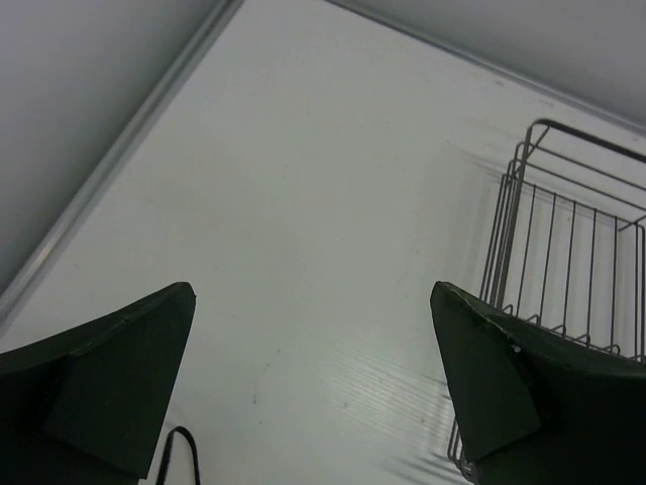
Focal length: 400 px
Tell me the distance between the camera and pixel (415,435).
Pixel (415,435) appears at a camera distance of 41 cm.

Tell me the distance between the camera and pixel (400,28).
Measured from the camera, pixel (400,28) is 61 cm away.

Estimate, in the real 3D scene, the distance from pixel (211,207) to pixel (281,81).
distance from pixel (211,207) to pixel (281,81) is roughly 21 cm

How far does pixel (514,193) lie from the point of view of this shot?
By my estimate, pixel (514,193) is 51 cm from the camera.

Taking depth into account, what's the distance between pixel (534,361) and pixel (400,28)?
The segment joining pixel (534,361) and pixel (400,28) has a length of 66 cm.

